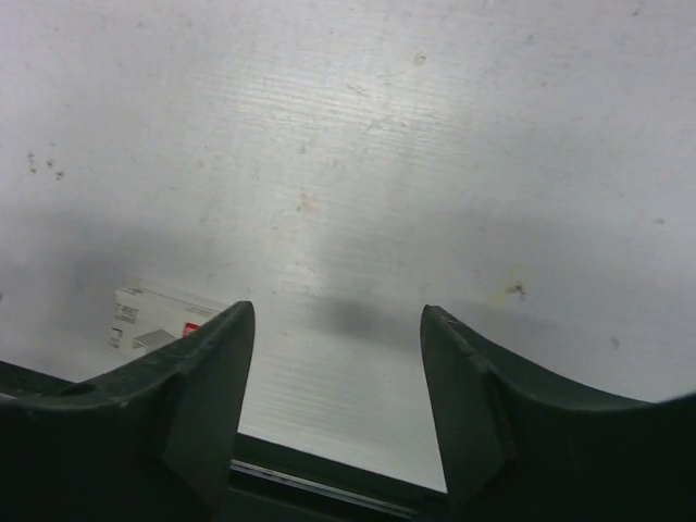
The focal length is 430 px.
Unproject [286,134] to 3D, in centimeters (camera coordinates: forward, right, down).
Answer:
(19.1, -2.6, -5.6)

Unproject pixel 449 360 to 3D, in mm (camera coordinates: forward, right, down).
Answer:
(112, 27, 27)

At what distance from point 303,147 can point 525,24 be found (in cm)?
10.2

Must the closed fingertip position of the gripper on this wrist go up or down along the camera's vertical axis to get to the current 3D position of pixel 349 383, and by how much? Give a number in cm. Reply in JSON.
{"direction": "down", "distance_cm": 4.1}

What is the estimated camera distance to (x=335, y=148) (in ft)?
0.618

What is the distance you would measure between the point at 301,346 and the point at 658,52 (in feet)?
0.621

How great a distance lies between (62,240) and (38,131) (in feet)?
0.185

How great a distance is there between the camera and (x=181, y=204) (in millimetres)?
207

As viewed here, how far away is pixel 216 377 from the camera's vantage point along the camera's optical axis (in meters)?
0.106

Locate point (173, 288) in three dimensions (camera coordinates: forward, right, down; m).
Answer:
(0.215, -0.087, 0.015)

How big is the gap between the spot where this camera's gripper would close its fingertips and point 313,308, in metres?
0.055

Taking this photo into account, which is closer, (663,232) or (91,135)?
(663,232)

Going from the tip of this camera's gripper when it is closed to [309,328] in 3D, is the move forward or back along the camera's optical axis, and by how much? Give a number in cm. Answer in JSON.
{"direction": "forward", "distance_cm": 5.5}

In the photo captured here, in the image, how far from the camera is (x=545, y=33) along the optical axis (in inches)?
6.50

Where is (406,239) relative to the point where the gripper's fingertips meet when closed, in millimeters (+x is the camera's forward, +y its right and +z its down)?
(40, 29, -27)

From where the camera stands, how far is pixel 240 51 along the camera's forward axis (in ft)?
0.620

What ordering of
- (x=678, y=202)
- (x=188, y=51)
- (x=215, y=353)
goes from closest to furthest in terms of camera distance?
(x=215, y=353), (x=678, y=202), (x=188, y=51)

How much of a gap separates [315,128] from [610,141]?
120mm

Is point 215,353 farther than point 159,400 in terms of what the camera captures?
Yes

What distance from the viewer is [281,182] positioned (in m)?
0.195

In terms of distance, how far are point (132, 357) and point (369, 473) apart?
13.1cm

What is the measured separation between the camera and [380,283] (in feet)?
0.638

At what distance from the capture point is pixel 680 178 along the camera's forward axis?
0.165m

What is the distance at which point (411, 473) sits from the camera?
20.8 cm

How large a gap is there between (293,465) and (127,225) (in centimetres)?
15.0

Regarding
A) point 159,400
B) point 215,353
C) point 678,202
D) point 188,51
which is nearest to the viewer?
point 159,400

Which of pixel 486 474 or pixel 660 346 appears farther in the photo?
pixel 660 346
